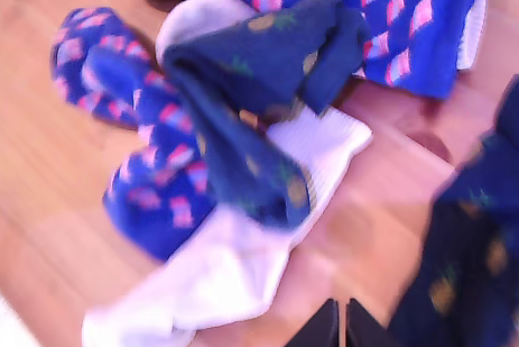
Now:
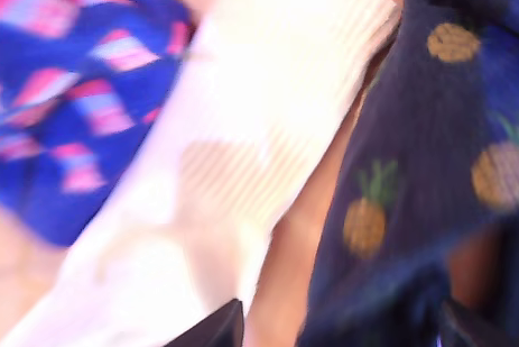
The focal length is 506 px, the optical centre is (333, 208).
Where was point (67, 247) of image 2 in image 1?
[166, 257]
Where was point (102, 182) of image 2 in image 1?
[193, 220]
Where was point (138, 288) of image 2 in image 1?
[204, 276]
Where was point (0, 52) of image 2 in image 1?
[165, 133]
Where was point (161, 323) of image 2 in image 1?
[214, 302]
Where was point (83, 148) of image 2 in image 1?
[186, 200]
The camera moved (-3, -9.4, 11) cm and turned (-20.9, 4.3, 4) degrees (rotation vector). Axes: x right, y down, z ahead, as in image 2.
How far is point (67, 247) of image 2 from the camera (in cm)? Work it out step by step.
Match in image 1: (166, 257)
Lens distortion: small
Without the rotation = (166, 257) rotated by (20.9, -4.3, -4) degrees = (114, 82)
Parallax in y = 82 - 247 = -165 px
Pixels from centre = 82 - 208 = -126 px
Depth = (focal length * move down - pixels from centre * move ahead) / parallax = (506 * (-9.4) - (-126) * 11) / (-165) = (-4756.4 - (-1386)) / (-165) = -3370.4 / (-165) = 20.4 cm
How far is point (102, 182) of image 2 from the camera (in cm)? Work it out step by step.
Match in image 1: (193, 220)
Lens distortion: small
Without the rotation = (193, 220) rotated by (20.9, -4.3, -4) degrees = (136, 39)
Parallax in y = 39 - 182 = -143 px
Pixels from centre = 39 - 208 = -169 px
Depth = (focal length * move down - pixels from centre * move ahead) / parallax = (506 * (-9.4) - (-169) * 11) / (-143) = (-4756.4 - (-1859)) / (-143) = -2897.4 / (-143) = 20.3 cm
